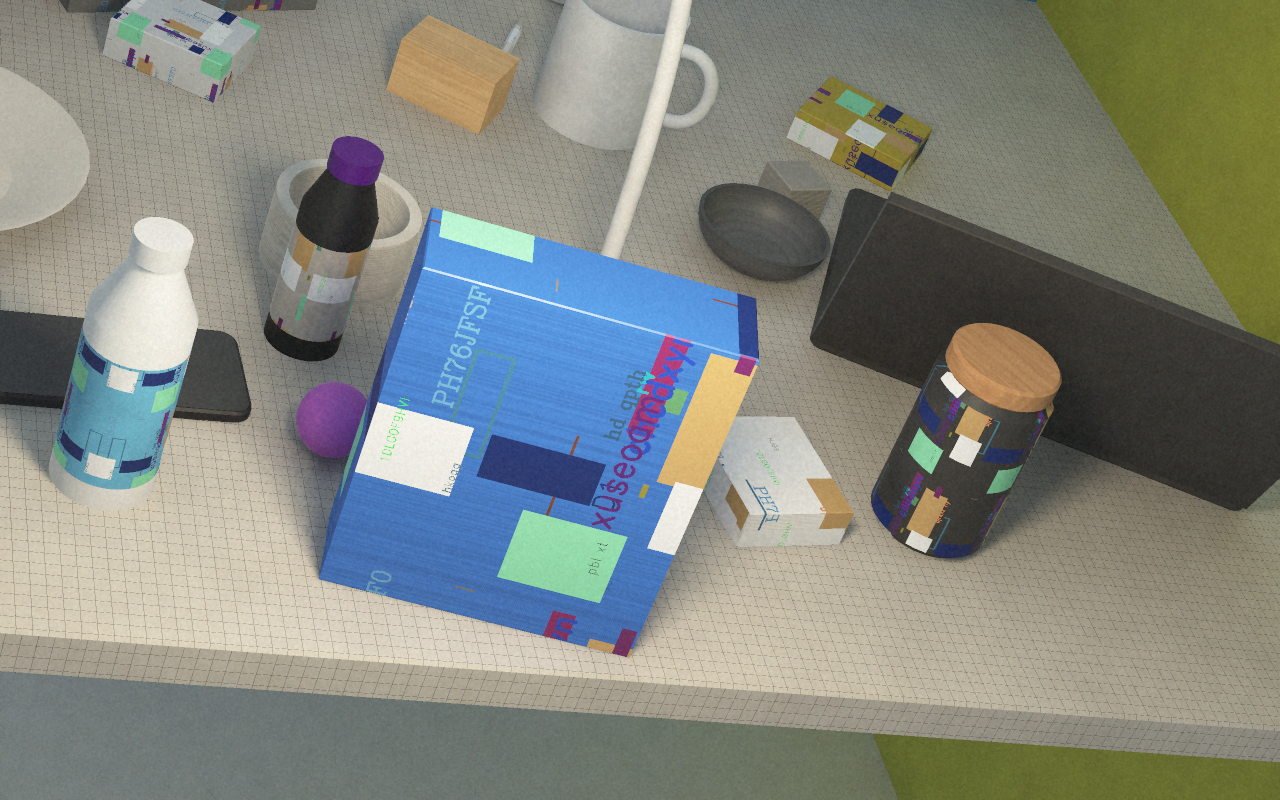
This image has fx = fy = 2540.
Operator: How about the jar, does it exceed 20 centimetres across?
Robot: no
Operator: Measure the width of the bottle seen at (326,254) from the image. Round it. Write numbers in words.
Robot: four centimetres
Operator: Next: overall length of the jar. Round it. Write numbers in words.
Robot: fifteen centimetres
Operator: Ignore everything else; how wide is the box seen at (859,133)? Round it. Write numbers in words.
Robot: nine centimetres
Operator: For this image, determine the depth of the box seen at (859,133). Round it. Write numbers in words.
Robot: one hundred eighty-eight centimetres
